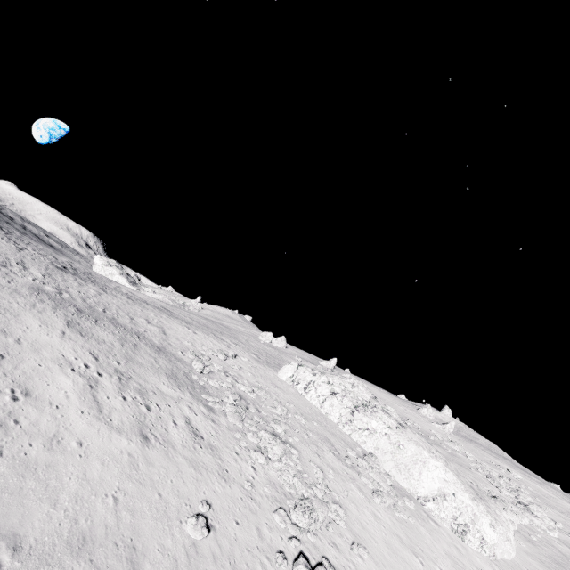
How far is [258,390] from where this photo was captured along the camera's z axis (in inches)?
1072

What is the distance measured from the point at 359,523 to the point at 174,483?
12.2m

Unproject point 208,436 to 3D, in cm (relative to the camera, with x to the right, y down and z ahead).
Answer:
(-472, 942, 1767)

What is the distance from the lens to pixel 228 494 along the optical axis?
14508 mm

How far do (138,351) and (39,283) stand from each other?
11.2 m

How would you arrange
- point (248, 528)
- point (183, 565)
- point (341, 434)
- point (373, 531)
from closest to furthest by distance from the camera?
point (183, 565), point (248, 528), point (373, 531), point (341, 434)

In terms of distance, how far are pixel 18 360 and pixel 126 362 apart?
6332 millimetres

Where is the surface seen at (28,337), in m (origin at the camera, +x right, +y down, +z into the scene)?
(-14.92, 3.09, 16.61)

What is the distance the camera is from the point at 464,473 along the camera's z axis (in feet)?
111

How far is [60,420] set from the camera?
502 inches

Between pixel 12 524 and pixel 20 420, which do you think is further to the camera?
pixel 20 420

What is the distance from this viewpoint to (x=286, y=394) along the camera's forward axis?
30.2 m

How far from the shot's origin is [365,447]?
89.2ft

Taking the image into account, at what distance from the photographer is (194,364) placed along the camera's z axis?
83.2 feet

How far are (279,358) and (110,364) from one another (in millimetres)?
29593

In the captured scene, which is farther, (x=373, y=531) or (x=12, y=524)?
(x=373, y=531)

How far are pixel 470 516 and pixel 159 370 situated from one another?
26.9 metres

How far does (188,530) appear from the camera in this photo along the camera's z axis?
1162 centimetres

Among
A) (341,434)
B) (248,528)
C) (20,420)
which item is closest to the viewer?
(20,420)

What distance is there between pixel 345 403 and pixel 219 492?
18952 millimetres

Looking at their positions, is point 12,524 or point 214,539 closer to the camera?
point 12,524

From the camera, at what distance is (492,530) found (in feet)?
72.3

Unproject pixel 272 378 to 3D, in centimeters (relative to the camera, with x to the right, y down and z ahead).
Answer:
(-148, 1074, 3256)
